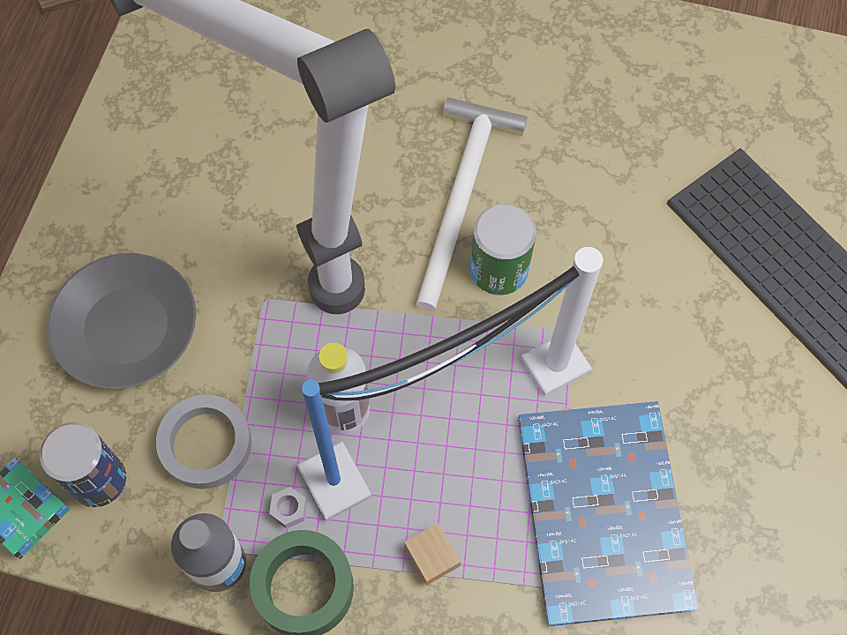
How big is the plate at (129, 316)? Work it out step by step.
Real size ~ 17.9 cm
Edges: (54, 354), (189, 286)
Size in the image = sqrt((189 - 54)**2 + (354 - 286)**2) = 151 px
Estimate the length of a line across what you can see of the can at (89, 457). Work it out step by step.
Real size ~ 6.4 cm
Edges: (61, 486), (105, 442)
Size in the image = sqrt((105 - 61)**2 + (486 - 442)**2) = 62 px
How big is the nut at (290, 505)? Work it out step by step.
Real size ~ 4.4 cm
Edges: (270, 515), (305, 499)
Size in the image = sqrt((305 - 270)**2 + (515 - 499)**2) = 38 px
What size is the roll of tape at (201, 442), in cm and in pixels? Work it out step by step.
Real size ~ 10.6 cm
Edges: (161, 463), (245, 421)
Size in the image = sqrt((245 - 161)**2 + (463 - 421)**2) = 94 px
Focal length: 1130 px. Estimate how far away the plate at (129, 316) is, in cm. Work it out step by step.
Depth = focal length * real size / size in the image = 1130 * 17.9 / 151 = 134.0 cm
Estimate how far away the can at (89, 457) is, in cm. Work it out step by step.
Depth = focal length * real size / size in the image = 1130 * 6.4 / 62 = 116.6 cm
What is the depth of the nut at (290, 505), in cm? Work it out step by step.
Depth = focal length * real size / size in the image = 1130 * 4.4 / 38 = 130.8 cm
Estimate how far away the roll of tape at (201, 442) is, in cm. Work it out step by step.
Depth = focal length * real size / size in the image = 1130 * 10.6 / 94 = 127.4 cm
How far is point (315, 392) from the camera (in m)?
1.023
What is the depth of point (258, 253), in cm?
144.4
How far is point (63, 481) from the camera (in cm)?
120.4
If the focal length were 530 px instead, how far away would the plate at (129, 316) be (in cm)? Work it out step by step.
Depth = focal length * real size / size in the image = 530 * 17.9 / 151 = 62.8 cm
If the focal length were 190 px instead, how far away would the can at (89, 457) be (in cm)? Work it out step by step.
Depth = focal length * real size / size in the image = 190 * 6.4 / 62 = 19.6 cm
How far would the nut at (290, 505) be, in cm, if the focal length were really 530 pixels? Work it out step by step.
Depth = focal length * real size / size in the image = 530 * 4.4 / 38 = 61.4 cm
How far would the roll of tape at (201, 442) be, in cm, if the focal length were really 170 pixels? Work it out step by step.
Depth = focal length * real size / size in the image = 170 * 10.6 / 94 = 19.2 cm
